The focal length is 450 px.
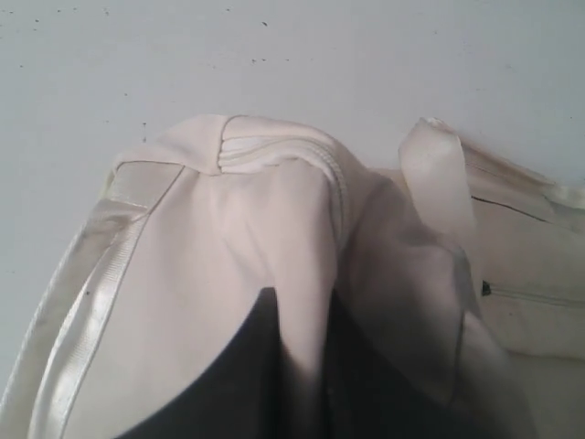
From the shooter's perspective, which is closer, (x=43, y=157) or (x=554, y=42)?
(x=43, y=157)

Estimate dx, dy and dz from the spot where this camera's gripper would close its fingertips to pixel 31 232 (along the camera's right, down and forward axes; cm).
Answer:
(-16.4, -1.1, 16.5)

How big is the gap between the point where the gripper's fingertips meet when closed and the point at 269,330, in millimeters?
30

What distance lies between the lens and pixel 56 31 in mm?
367

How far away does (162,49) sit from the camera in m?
0.381

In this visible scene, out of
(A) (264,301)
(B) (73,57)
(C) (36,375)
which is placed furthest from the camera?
(B) (73,57)

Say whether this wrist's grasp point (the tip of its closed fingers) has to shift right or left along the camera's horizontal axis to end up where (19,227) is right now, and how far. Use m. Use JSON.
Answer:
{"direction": "left", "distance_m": 0.172}

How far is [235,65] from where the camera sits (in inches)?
15.30

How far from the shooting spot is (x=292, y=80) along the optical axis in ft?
1.268

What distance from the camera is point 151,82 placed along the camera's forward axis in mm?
362

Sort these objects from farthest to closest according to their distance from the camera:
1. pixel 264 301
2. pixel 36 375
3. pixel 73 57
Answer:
pixel 73 57
pixel 36 375
pixel 264 301

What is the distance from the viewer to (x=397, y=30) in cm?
45.6

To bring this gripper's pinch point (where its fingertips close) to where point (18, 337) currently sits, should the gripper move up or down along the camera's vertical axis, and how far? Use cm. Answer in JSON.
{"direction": "down", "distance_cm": 4.5}

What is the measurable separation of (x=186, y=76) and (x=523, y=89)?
0.312m

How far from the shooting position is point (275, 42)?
0.412 m

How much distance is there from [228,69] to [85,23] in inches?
4.82

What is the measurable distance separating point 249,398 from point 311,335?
2.5cm

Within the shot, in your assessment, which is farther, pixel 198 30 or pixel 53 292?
pixel 198 30

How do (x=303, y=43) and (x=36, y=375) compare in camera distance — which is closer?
(x=36, y=375)

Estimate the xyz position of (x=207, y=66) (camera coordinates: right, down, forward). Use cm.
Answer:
(-7.0, -11.2, 38.2)

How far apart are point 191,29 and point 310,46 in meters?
0.108

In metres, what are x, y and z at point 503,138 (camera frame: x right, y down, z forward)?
(0.184, -0.053, 0.393)

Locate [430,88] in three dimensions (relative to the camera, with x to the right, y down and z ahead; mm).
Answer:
(128, -102, 415)

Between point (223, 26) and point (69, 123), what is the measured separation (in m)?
0.164

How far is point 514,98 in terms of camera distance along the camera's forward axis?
1.390ft

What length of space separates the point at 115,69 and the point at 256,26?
5.30 inches

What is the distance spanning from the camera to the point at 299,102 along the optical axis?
374 millimetres
